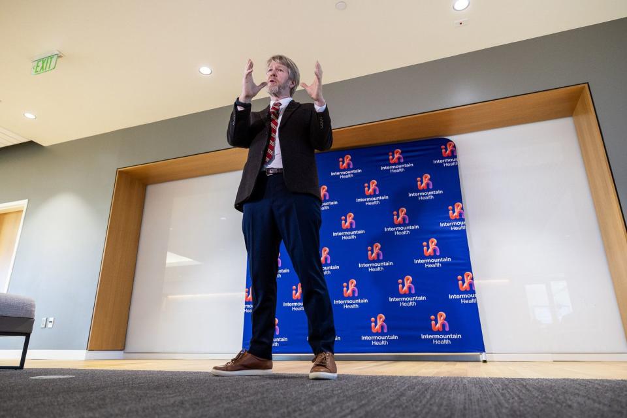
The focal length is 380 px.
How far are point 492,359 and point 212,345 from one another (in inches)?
96.0

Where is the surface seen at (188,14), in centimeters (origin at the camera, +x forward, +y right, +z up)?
(288, -96, 149)

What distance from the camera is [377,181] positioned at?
11.2 feet

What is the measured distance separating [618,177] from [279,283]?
8.88 ft

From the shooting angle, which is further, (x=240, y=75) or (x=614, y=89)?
(x=240, y=75)

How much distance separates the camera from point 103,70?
3.46 meters

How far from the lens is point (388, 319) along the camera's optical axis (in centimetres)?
304

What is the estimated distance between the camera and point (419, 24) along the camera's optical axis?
2.95 meters

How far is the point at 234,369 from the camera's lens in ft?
4.75

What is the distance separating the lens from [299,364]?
2539 mm

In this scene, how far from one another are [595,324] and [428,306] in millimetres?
1143

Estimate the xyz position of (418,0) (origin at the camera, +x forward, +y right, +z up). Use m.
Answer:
(2.74, 0.77, 1.52)

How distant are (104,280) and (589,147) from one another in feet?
14.9

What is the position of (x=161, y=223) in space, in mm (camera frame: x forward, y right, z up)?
(4270, -1726, -160)

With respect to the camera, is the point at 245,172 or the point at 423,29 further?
the point at 423,29

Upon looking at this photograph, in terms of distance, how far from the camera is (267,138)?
67.2 inches

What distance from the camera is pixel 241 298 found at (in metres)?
3.63

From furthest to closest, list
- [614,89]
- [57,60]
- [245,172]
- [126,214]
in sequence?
[126,214] → [57,60] → [614,89] → [245,172]

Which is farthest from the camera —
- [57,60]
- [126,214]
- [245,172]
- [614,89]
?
[126,214]

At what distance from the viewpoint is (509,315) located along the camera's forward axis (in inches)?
114

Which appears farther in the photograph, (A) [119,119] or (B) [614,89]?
(A) [119,119]

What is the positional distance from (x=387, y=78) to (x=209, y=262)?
251 cm

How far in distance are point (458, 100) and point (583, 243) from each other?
1.46m
